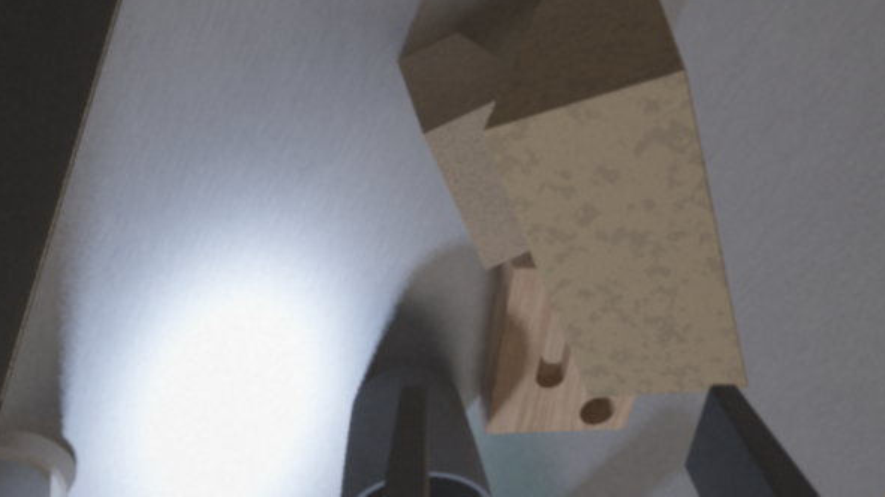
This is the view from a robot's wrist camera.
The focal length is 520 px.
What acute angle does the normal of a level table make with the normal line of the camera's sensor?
29 degrees

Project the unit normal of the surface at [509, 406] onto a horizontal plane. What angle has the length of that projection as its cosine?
90 degrees

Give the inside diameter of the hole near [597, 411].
3 centimetres

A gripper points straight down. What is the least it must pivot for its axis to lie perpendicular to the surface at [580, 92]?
90 degrees

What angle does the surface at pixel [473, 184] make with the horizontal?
0 degrees

